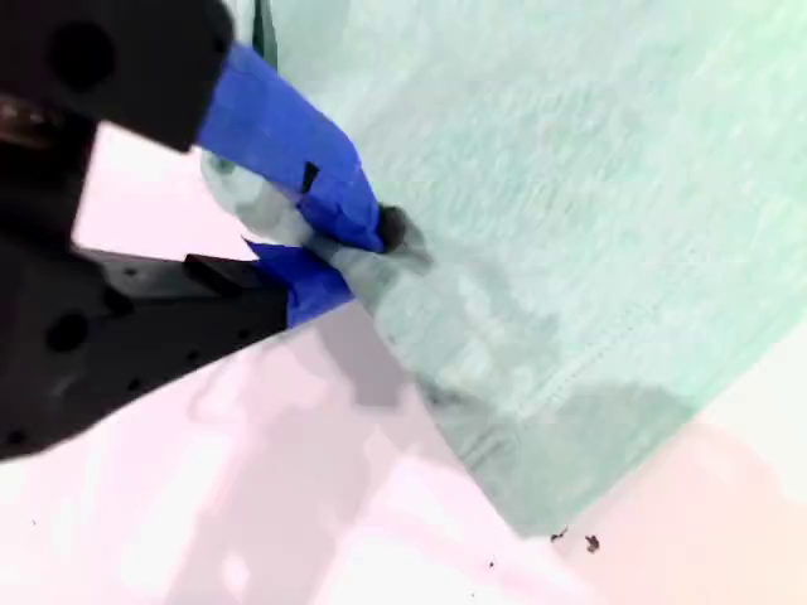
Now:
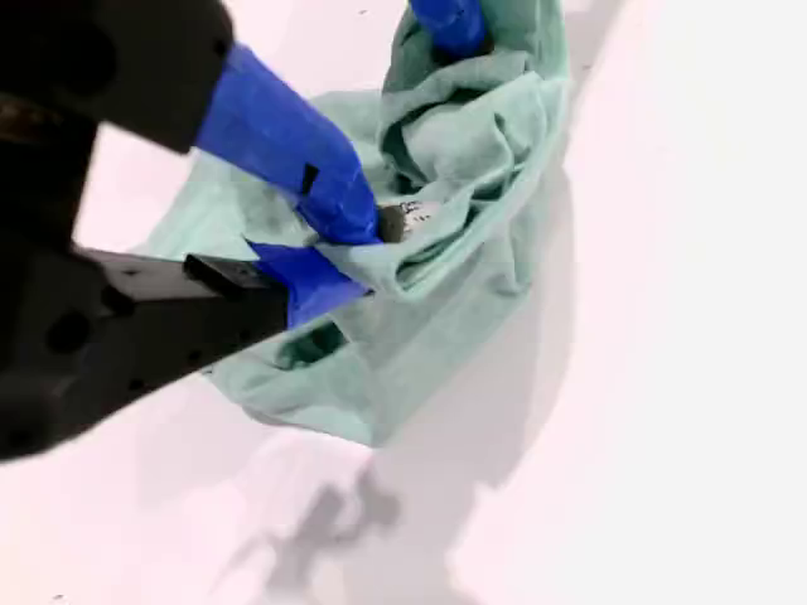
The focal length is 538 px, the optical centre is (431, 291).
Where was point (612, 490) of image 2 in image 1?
out of view
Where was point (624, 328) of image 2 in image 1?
out of view
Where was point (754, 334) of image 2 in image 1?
out of view
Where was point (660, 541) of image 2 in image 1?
out of view
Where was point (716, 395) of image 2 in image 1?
out of view
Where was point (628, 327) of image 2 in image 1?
out of view
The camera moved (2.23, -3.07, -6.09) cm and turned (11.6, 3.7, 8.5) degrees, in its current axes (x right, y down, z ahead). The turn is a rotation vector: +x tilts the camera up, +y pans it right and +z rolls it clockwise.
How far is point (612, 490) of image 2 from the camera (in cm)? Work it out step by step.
Same point in image 1: out of view, so can't triangulate
Estimated depth ≈ 15.3 cm
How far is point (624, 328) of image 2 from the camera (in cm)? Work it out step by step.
Same point in image 1: out of view, so can't triangulate
Estimated depth ≈ 16.0 cm
